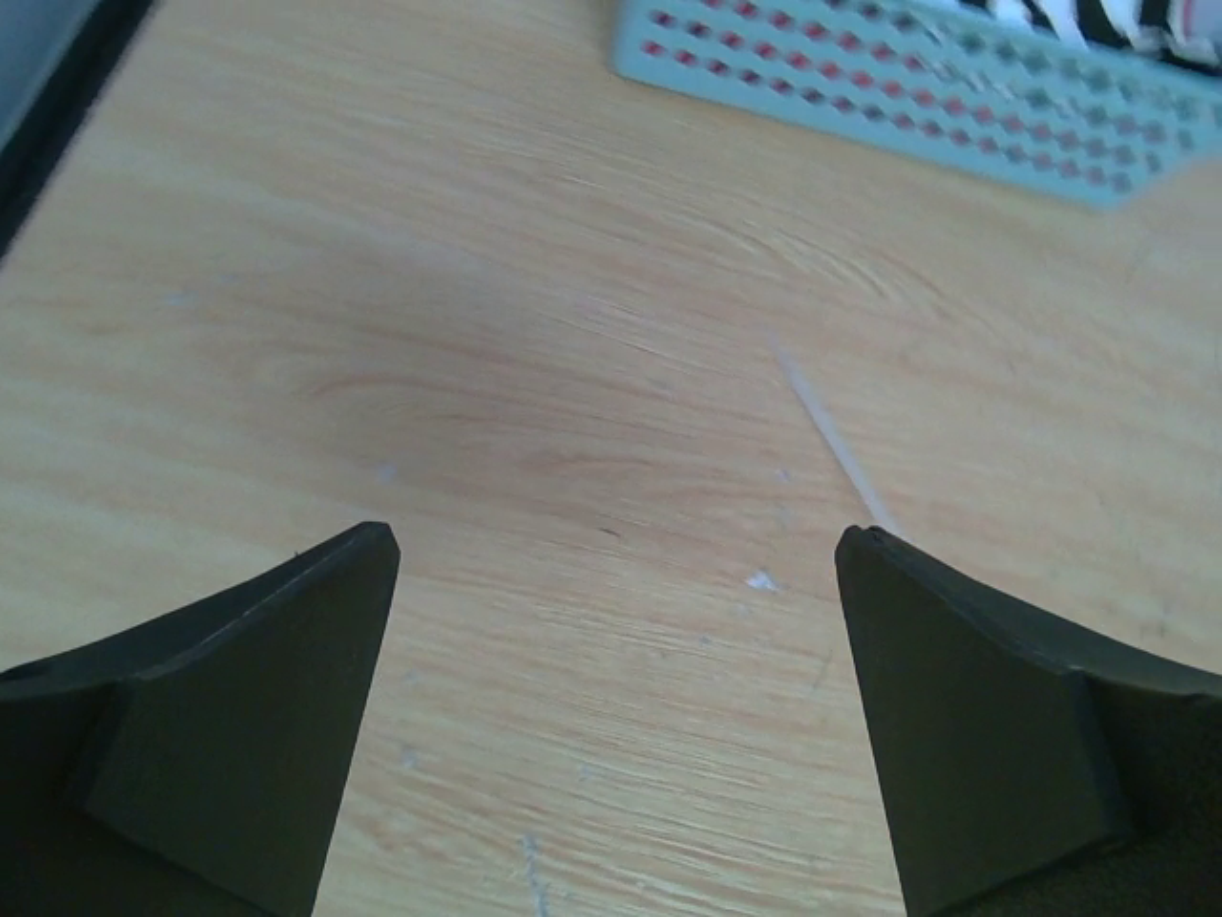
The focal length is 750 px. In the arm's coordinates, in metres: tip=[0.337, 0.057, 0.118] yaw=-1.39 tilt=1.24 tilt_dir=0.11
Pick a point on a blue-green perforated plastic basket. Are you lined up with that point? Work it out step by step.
Blue-green perforated plastic basket: pixel (917, 86)
Where the gripper would land if it went straight down: (527, 628)
Error right in the picture ≈ 0.153 m
Error up in the picture ≈ 0.223 m
Picture right, in the arm's axes = (cos(yaw), sin(yaw)) = (cos(-1.39), sin(-1.39)) = (0.180, -0.984)
Picture up, in the arm's axes = (-sin(yaw), cos(yaw)) = (0.984, 0.180)
Move = error right · picture right + error up · picture up = 0.153 · (0.180, -0.984) + 0.223 · (0.984, 0.180) = (0.247, -0.110) m
Target = tip + move = (0.337, 0.057) + (0.247, -0.110) = (0.584, -0.053) m
Length of the move = √(0.247² + (-0.110)²) = 0.270 m
Lined up (within 0.02 m)? 0.270 ≥ 0.02, so no
